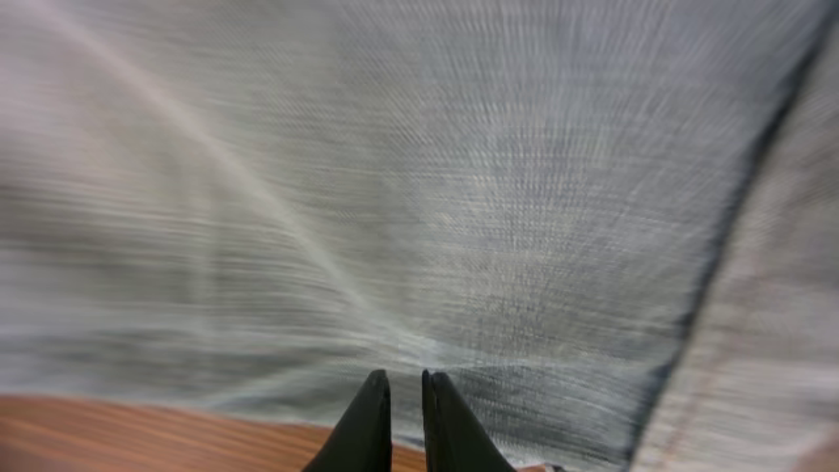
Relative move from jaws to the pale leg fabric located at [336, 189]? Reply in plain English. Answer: Move 1.9 cm left, 3.8 cm up and 2.6 cm forward.
